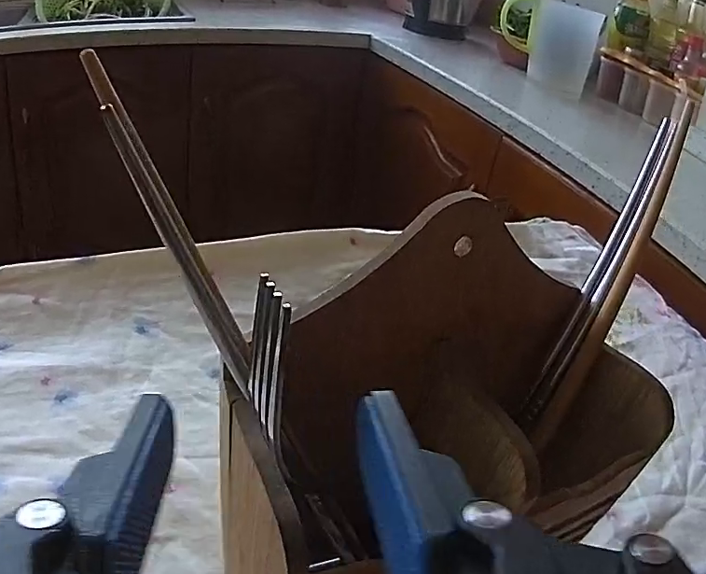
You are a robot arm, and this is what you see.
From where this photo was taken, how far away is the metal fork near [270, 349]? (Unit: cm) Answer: 13.6 cm
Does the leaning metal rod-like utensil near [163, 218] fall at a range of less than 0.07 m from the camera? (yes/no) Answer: no
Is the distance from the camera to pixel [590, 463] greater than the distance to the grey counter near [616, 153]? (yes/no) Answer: no
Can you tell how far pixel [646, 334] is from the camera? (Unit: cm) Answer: 44.7 cm
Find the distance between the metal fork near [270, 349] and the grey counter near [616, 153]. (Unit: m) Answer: 0.691 m
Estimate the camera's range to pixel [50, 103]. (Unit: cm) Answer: 90.7 cm
